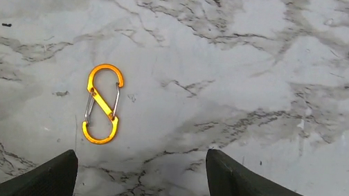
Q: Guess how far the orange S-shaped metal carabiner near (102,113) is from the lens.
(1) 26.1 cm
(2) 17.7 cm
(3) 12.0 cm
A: 2
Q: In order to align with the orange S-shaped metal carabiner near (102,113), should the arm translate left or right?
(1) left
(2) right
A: 1
